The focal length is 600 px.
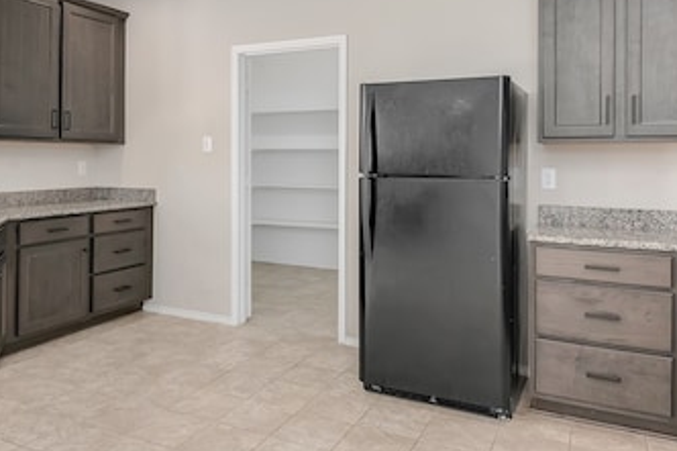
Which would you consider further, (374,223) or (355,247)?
(355,247)

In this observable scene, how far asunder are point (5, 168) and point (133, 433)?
2280mm

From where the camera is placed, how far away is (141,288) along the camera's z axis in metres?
4.67

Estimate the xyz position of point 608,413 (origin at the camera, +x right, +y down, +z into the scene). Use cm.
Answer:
(123, 84, 307)

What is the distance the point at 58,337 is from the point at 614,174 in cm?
361

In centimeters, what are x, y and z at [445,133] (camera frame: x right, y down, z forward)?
(52, -46, 301)

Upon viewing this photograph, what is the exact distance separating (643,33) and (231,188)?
109 inches

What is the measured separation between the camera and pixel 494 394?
10.2 ft

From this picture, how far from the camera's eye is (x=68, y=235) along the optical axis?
3987mm

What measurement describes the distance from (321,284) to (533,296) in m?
3.10

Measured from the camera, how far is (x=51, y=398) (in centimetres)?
316

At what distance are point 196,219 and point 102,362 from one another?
1291mm

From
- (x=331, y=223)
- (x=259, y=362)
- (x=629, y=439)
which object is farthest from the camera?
(x=331, y=223)

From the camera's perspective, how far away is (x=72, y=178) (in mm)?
4634

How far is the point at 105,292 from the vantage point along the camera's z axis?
434 centimetres

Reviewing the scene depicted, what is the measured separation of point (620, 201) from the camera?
132 inches

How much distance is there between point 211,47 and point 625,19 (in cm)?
275

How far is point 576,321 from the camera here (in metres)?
3.06

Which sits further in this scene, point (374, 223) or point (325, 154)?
point (325, 154)

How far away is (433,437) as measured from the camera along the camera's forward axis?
2.95m

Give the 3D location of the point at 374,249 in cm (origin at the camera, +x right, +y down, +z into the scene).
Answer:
(17, 11, 324)

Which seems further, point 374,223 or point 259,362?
point 259,362

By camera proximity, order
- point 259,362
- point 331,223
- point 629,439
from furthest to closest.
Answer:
point 331,223 > point 259,362 > point 629,439
